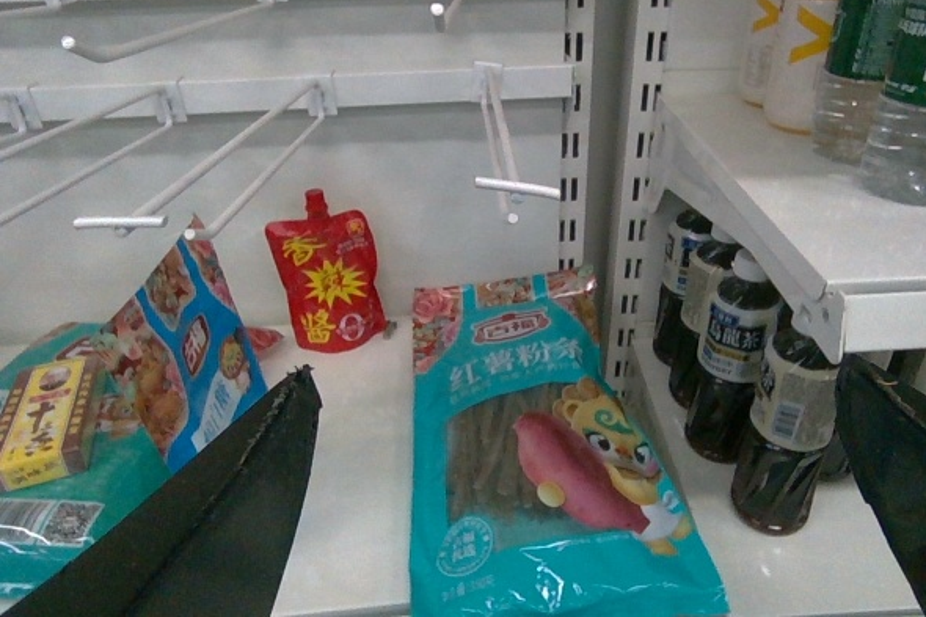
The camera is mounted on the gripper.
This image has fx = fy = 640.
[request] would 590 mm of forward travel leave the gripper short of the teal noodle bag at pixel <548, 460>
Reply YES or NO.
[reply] NO.
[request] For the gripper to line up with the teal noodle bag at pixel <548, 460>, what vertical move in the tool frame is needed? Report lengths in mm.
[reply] Down: 297 mm.
